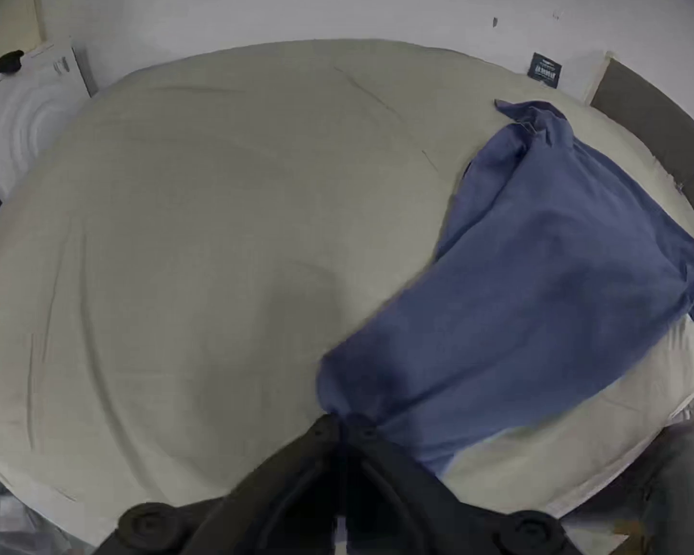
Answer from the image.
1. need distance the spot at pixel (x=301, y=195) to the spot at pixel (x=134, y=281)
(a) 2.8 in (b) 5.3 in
b
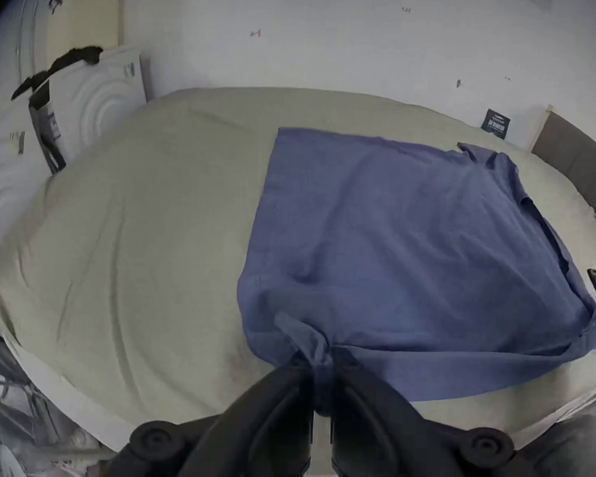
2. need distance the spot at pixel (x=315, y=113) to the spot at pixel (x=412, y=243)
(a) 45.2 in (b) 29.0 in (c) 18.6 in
c
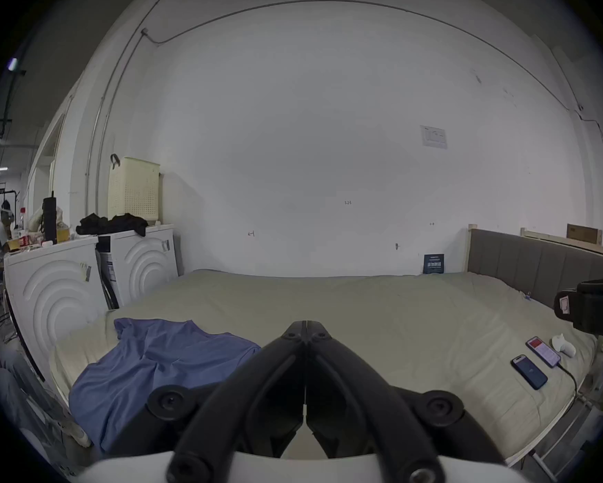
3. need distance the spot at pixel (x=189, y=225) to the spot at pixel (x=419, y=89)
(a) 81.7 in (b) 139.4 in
a
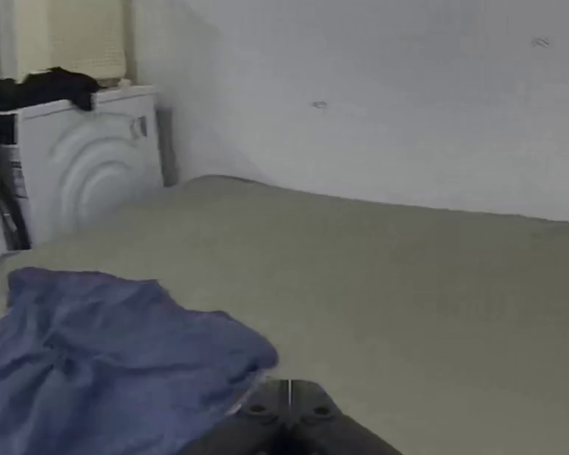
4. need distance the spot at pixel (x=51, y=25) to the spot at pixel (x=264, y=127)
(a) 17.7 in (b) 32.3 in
b
